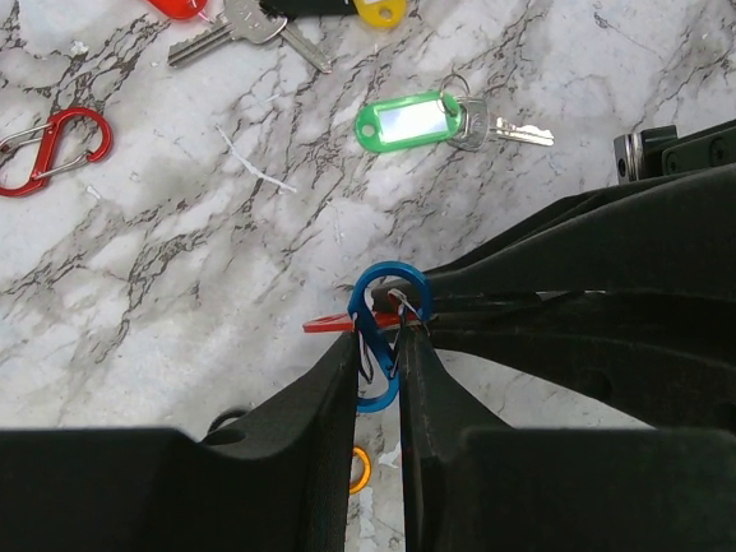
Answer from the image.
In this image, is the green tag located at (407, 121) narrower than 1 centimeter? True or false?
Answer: false
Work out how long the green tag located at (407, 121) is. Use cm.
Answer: 4.9 centimeters
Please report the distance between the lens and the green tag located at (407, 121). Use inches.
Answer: 8.8 inches
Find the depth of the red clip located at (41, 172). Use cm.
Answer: 19.4 centimeters
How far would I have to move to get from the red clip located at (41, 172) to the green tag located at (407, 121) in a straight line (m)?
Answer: 0.150 meters
